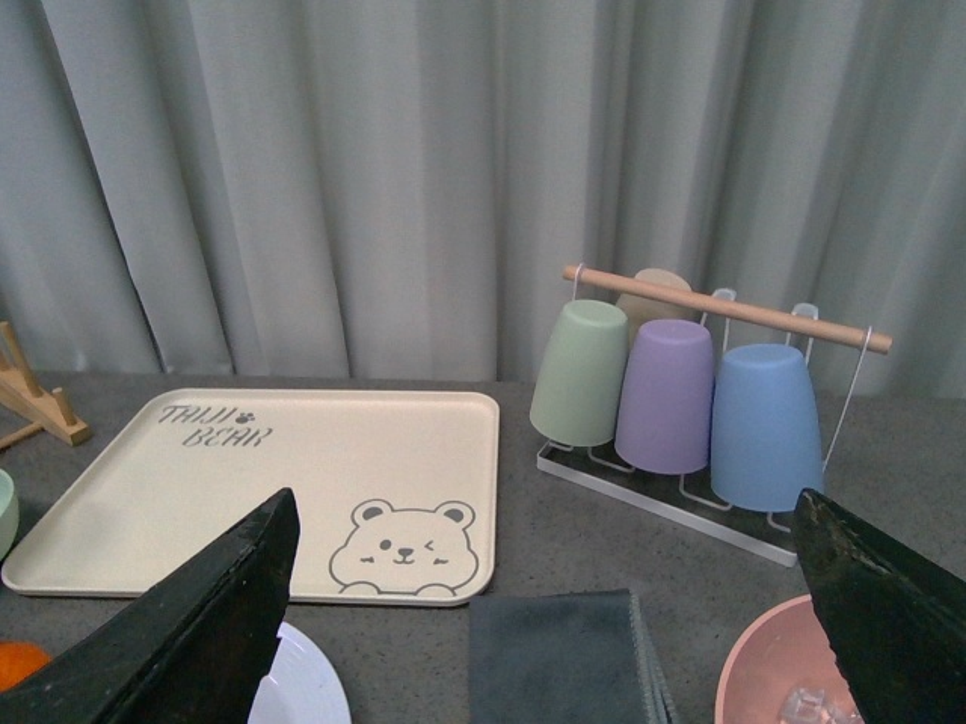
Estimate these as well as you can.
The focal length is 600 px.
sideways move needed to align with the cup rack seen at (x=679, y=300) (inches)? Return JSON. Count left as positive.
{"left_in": -5.9}
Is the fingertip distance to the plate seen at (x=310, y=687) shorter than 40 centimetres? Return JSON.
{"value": true}
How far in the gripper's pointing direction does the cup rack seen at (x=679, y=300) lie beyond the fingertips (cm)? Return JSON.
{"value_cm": 37.7}
